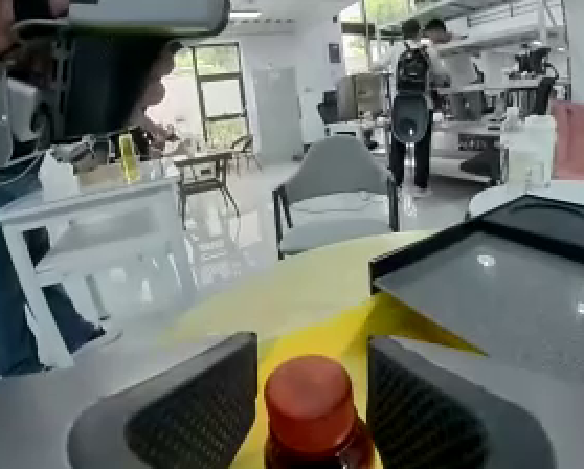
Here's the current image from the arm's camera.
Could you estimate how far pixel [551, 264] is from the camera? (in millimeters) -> 222
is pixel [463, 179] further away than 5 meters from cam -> nope
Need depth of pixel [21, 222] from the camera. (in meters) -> 0.783
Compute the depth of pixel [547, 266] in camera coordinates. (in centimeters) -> 22.0
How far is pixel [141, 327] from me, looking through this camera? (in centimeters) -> 162.2
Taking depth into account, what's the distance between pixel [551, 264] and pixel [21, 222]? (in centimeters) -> 115.1
